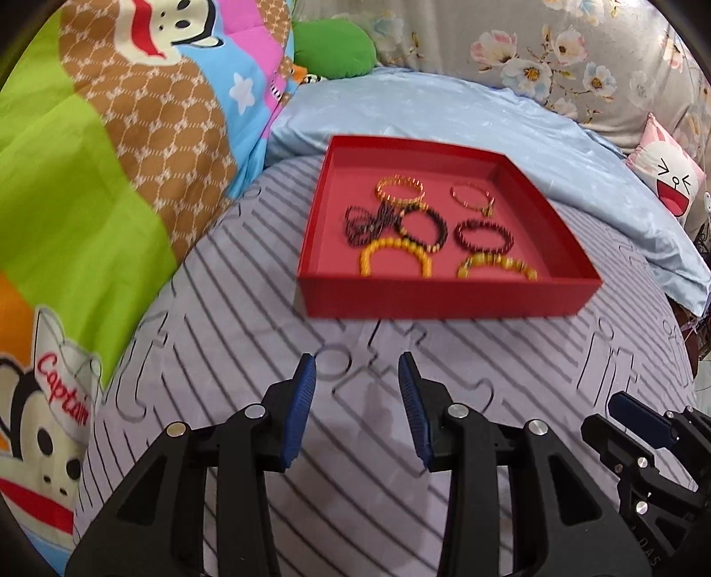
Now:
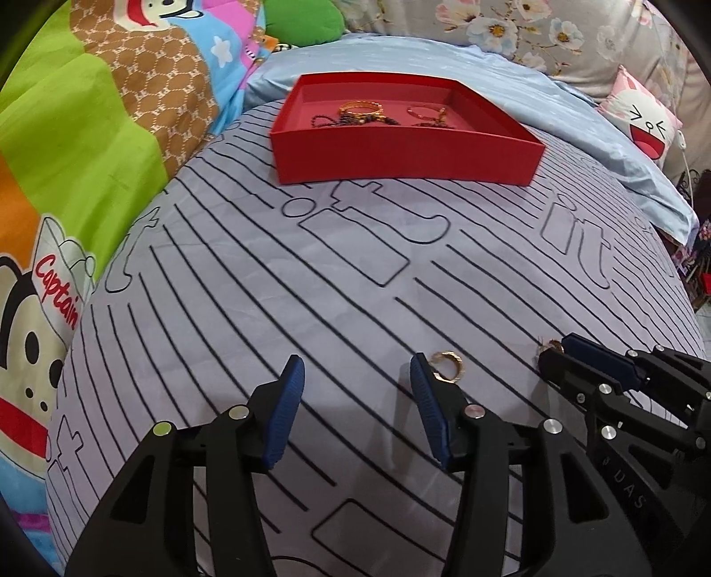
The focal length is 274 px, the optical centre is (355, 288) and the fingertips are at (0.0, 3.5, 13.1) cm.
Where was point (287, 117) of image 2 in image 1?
[316, 216]
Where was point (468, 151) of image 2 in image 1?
[519, 294]
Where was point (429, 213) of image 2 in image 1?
[474, 377]
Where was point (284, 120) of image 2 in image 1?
[314, 233]
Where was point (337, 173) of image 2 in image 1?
[376, 315]
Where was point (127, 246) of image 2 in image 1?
[135, 359]
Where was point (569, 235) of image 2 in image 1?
[602, 377]
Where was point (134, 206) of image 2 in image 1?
[139, 306]
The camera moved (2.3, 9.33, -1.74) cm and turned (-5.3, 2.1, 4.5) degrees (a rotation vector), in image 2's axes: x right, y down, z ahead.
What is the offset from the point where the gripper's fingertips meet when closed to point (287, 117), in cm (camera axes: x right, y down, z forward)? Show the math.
In image 1: (316, 216)
Lens distortion: too large to triangulate
Estimated depth ~ 22.8 cm
Right of the camera ~ -6.7 cm
Down from the camera ~ -17.1 cm
From the fingertips = (right, down, depth) - fingertips = (-6.7, -17.1, 22.8) - (0.0, 3.5, 13.1) = (-6.7, -20.6, 9.7) cm
Between the fingers? no
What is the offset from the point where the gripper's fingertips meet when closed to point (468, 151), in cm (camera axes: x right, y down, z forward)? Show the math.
In image 1: (519, 294)
Lens distortion: too large to triangulate
Estimated depth ~ 19.0 cm
Right of the camera ~ 9.3 cm
Down from the camera ~ -11.3 cm
From the fingertips = (right, down, depth) - fingertips = (9.3, -11.3, 19.0) - (0.0, 3.5, 13.1) = (9.3, -14.8, 5.9) cm
Between the fingers? no
